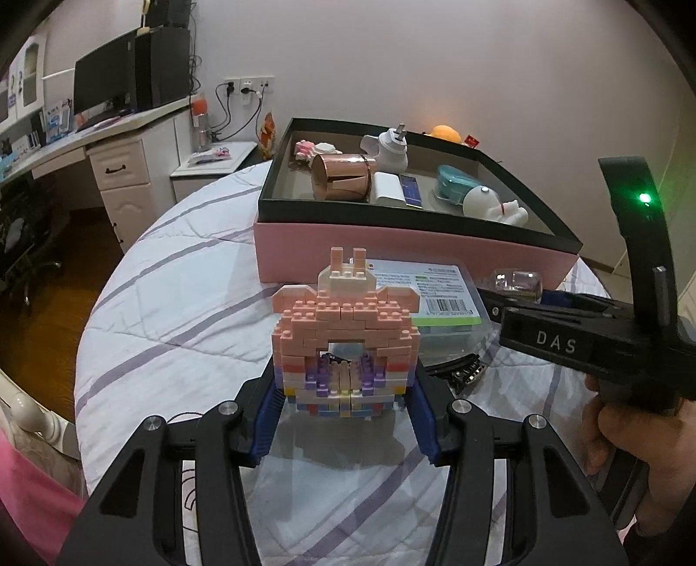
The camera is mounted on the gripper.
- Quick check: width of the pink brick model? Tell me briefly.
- Looks like 4.9 centimeters.
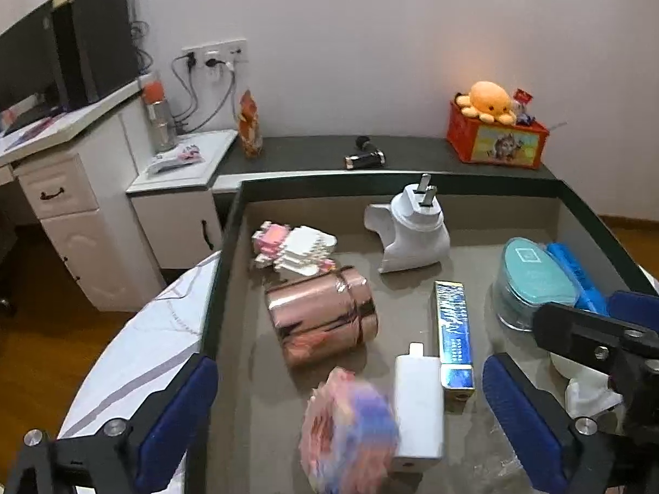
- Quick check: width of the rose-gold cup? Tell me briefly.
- Looks like 5.2 centimeters.
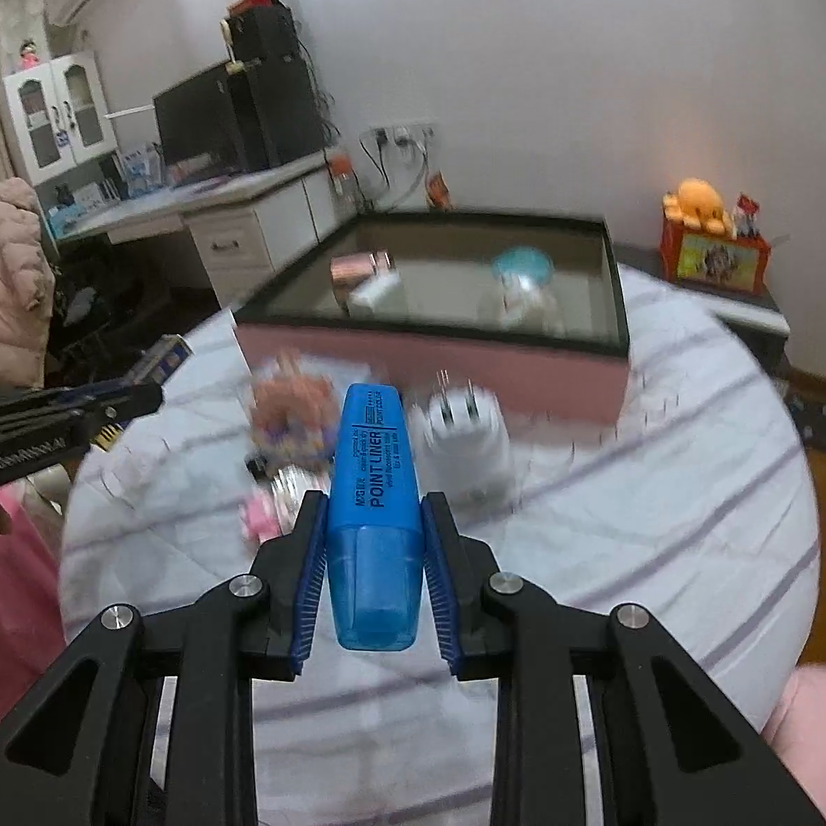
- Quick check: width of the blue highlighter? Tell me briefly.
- Looks like 2.3 centimeters.
